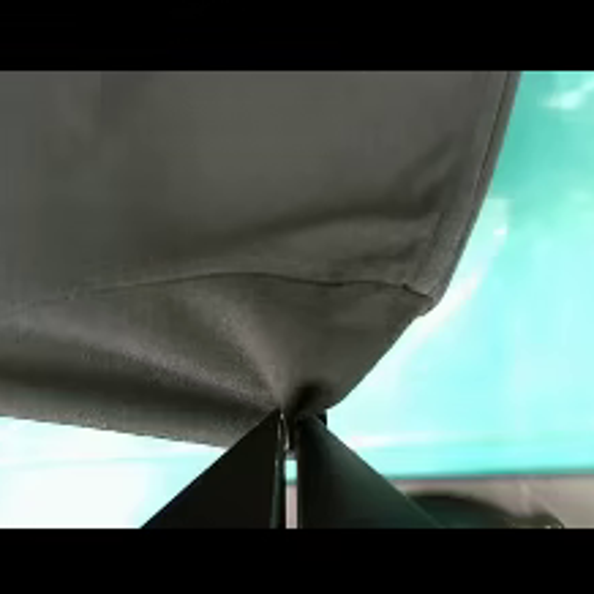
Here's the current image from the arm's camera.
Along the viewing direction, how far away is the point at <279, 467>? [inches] 5.1
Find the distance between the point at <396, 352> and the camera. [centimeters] 31.0
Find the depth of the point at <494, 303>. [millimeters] 286
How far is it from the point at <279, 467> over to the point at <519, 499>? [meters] 0.245
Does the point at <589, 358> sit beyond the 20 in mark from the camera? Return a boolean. False
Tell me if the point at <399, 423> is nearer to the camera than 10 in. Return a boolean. False
